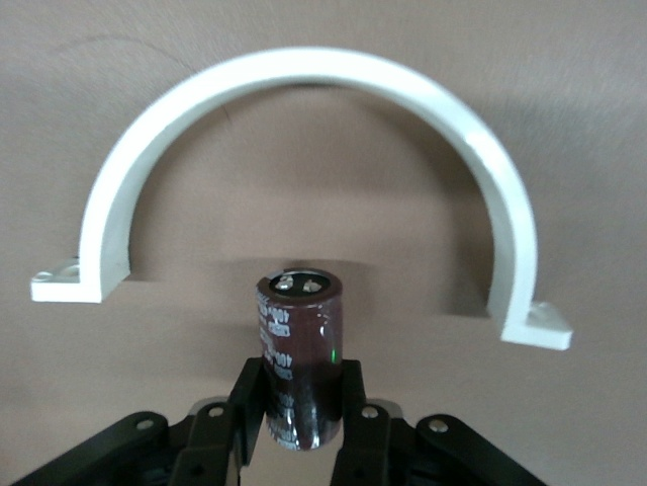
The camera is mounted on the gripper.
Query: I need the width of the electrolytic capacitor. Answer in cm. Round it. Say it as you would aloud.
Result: Three centimetres.
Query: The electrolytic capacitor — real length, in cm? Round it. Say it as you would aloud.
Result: Six centimetres.
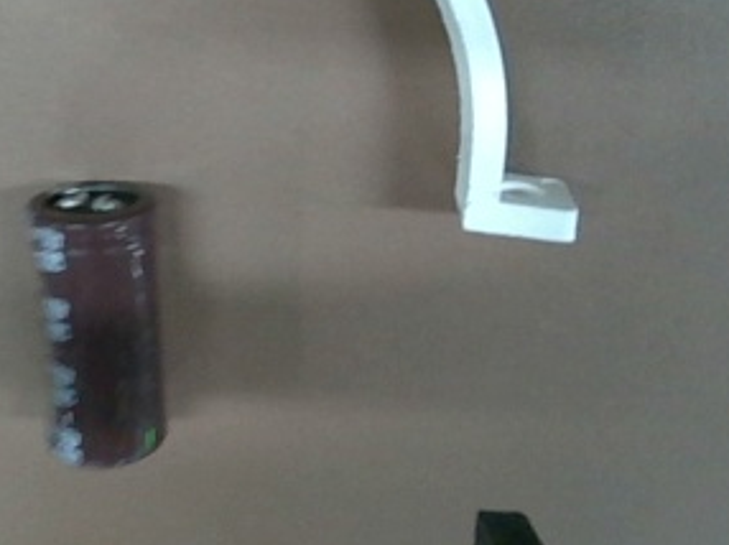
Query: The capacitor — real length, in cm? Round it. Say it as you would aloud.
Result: Seven centimetres.
